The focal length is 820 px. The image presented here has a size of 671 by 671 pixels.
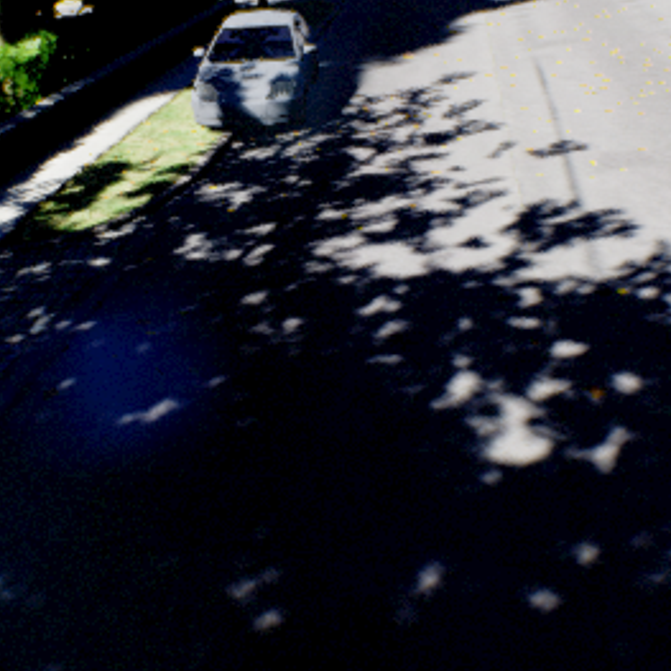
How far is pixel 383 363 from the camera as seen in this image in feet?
23.0

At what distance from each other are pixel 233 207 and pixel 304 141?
9.89 ft

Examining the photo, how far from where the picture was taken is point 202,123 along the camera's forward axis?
13339 millimetres

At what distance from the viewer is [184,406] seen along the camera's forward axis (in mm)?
6612

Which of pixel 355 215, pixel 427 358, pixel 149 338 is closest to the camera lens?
pixel 427 358

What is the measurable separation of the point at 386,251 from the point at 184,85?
1042 cm

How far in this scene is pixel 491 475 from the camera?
575cm

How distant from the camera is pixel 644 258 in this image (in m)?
8.36

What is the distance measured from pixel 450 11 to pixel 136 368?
19.3 metres

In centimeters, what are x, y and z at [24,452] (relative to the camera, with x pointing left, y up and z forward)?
(240, -89, 620)

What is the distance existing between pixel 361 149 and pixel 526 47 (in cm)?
729

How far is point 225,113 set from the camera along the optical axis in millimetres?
13084

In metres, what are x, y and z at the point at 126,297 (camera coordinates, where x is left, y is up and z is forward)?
(2.21, 0.41, 8.41)

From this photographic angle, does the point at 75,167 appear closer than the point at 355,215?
No

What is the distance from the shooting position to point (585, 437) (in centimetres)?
605

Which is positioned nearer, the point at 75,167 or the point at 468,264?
the point at 468,264

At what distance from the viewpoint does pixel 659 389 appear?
6.49m

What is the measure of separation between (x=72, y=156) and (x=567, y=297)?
8.83m

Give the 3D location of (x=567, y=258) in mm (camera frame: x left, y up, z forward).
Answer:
(-2254, 808, 8469)

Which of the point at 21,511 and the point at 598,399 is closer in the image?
the point at 21,511

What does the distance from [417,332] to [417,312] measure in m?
0.38

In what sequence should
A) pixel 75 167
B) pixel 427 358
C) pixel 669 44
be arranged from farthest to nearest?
pixel 669 44 > pixel 75 167 > pixel 427 358

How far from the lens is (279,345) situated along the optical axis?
290 inches
